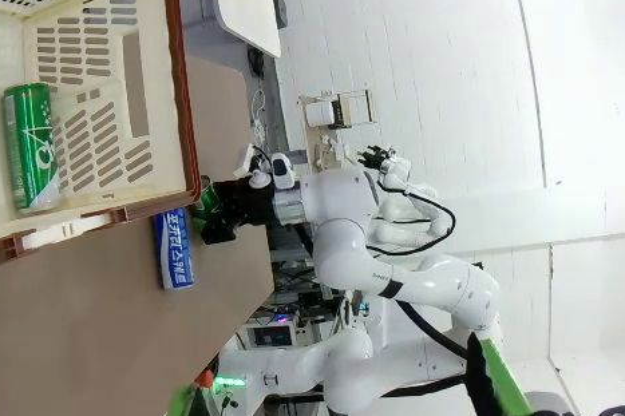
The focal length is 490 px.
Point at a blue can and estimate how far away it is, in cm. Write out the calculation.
Position in the image: (178, 232)
Edge pixels: (158, 251), (190, 247)
Size in pixels = √((190 − 158)² + (251 − 247)²) = 32 px
Real size ≈ 5.1 cm
Depth = focal length × real size ÷ size in pixels = 490 × 5.1 ÷ 32 = 78.1 cm
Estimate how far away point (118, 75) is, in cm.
44.8
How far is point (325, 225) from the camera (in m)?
0.864
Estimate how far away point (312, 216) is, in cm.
85.6
